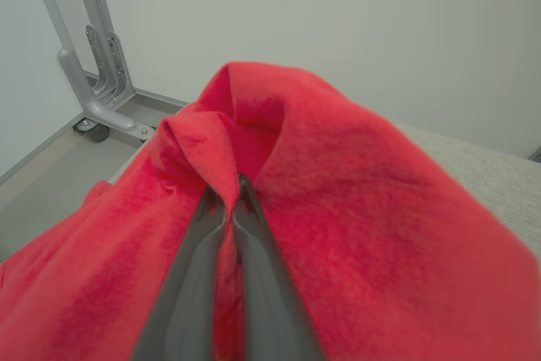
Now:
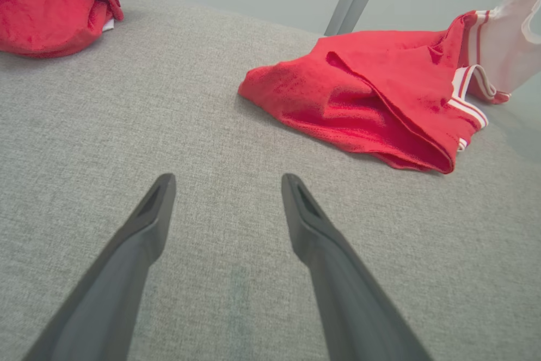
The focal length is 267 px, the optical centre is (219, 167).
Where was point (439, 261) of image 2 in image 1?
out of view
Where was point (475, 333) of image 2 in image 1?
out of view
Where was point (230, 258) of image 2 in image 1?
out of view
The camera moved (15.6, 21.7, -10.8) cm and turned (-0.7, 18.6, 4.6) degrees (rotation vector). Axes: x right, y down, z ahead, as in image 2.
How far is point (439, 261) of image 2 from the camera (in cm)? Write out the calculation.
Same point in image 1: out of view, so can't triangulate
Depth ≈ 16.4 cm
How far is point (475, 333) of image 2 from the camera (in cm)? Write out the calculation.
Same point in image 1: out of view, so can't triangulate
Depth ≈ 14.1 cm
